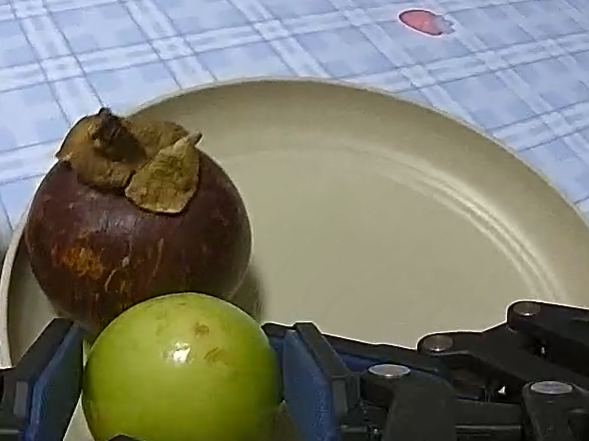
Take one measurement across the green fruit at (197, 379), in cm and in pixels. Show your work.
Real span ≈ 4.0 cm
Endpoints: (88, 355), (279, 397)
Span in the image = √((279 − 88)² + (397 − 355)²) = 196 px
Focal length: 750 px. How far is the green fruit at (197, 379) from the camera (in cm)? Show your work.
Distance from the camera = focal length × real span ÷ span in the image = 750 × 4.0 ÷ 196 = 15.3 cm
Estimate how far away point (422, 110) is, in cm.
27.6
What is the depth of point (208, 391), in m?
0.139
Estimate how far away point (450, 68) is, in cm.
35.6
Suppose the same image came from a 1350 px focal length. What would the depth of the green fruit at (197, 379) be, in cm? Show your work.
Distance from the camera = focal length × real span ÷ span in the image = 1350 × 4.0 ÷ 196 = 27.6 cm
